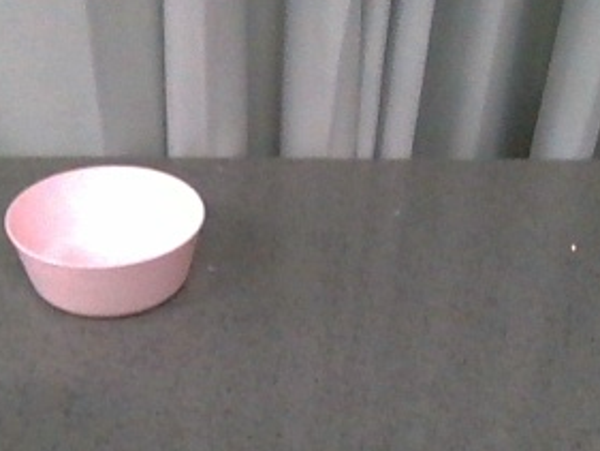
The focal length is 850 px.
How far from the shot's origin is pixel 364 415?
43.5 centimetres

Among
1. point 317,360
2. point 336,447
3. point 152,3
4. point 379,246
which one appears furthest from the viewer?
point 152,3

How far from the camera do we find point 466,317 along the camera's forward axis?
51.6 cm

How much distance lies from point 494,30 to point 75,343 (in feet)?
1.302

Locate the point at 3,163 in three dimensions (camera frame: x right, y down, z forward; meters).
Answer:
(-0.235, -0.049, 0.660)

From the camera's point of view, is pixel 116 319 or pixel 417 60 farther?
pixel 417 60

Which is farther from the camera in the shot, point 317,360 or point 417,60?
point 417,60

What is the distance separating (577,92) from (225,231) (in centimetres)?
30.6

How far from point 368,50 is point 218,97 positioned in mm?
117

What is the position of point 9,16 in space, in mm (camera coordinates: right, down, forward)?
(-212, -152, 616)

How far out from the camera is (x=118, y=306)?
0.485 m

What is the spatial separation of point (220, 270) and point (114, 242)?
0.075 metres

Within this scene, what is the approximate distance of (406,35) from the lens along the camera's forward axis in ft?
2.109

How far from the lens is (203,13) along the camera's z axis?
0.615 m

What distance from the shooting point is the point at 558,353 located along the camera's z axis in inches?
19.32

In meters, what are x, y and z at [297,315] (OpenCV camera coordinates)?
(-0.002, 0.054, 0.507)

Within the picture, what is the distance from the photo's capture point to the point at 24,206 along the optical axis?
1.699 feet

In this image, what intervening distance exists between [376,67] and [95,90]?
0.214m

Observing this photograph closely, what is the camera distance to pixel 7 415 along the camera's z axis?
1.366ft

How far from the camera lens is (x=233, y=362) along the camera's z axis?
46.5 centimetres

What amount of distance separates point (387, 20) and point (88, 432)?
1.243 ft

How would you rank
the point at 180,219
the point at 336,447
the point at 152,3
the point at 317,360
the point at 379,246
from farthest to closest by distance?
the point at 152,3
the point at 379,246
the point at 180,219
the point at 317,360
the point at 336,447

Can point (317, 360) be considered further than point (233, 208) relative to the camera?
No
